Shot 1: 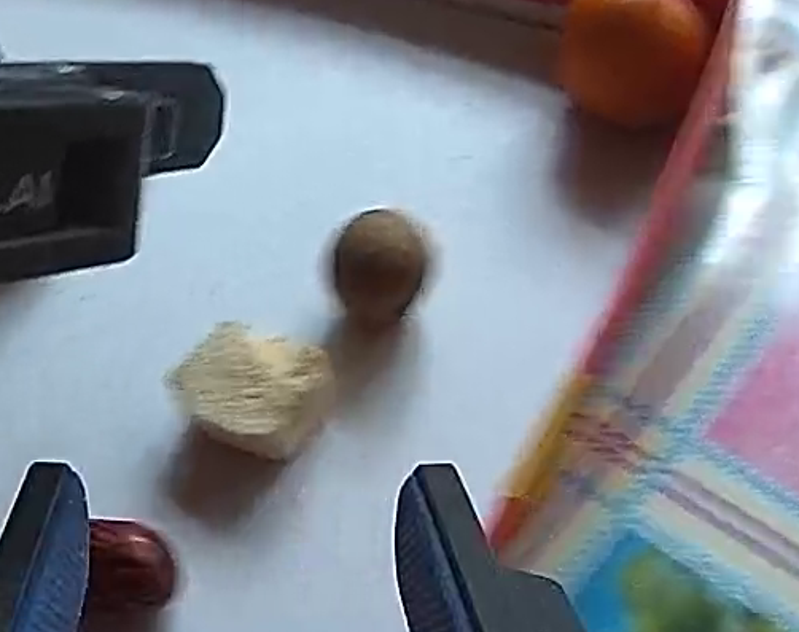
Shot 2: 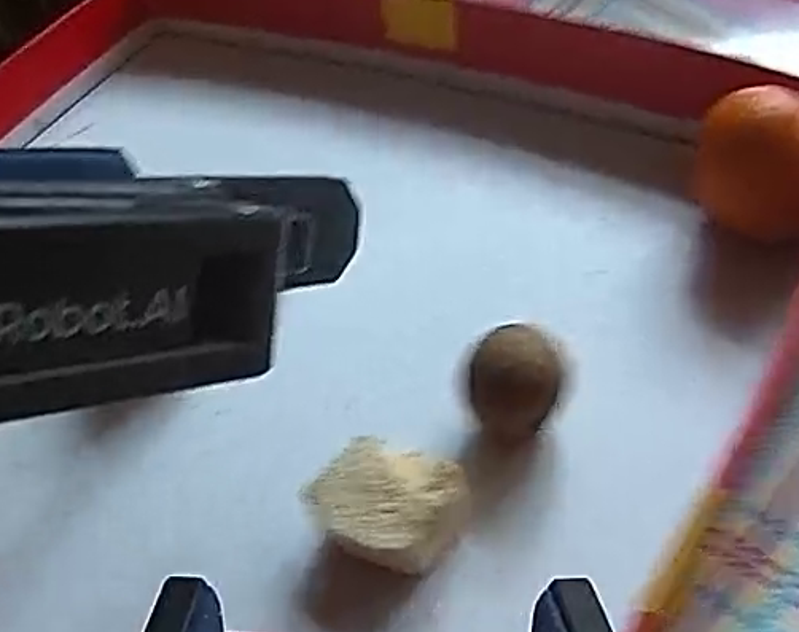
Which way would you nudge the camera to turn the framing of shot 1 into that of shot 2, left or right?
left
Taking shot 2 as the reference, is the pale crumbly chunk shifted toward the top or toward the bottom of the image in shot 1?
toward the top
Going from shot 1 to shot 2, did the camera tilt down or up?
up
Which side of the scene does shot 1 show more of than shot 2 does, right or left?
right
